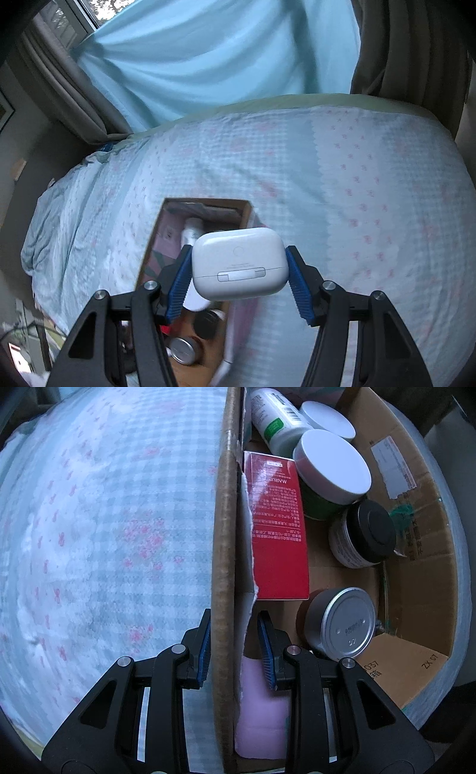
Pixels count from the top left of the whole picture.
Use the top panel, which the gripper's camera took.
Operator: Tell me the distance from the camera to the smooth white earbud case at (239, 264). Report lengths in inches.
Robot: 3.7
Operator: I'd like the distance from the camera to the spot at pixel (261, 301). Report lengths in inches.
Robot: 10.9
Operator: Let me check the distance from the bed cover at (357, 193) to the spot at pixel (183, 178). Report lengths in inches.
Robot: 16.1
